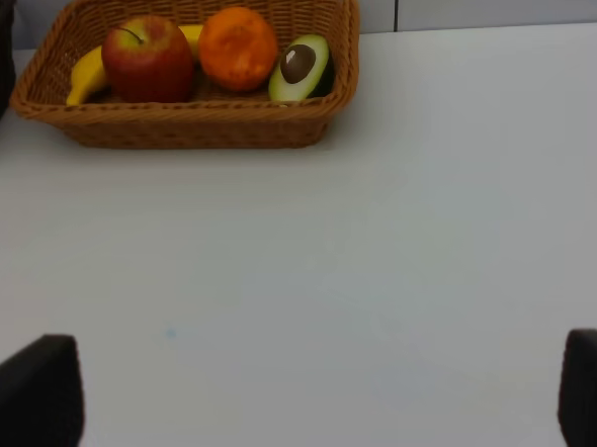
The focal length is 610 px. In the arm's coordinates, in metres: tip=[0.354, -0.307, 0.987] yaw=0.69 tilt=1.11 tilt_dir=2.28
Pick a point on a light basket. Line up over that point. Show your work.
Light basket: pixel (185, 124)
Spot straight below the gripper: below the picture
Gap right in the picture ≈ -0.112 m
Gap up in the picture ≈ 0.336 m
Picture right, in the arm's axes = (cos(yaw), sin(yaw)) = (cos(0.69), sin(0.69)) = (0.771, 0.637)
Picture up, in the arm's axes = (-sin(yaw), cos(yaw)) = (-0.637, 0.771)
Move = gap right × picture right + gap up × picture up = -0.112 × (0.771, 0.637) + 0.336 × (-0.637, 0.771) = (-0.300, 0.188) m
New position = tip + move = (0.354, -0.307) + (-0.300, 0.188) = (0.054, -0.119) m
Distance to move = √((-0.300)² + 0.188²) = 0.354 m
Lined up already (within 0.02 m)? 0.354 ≥ 0.02, so no
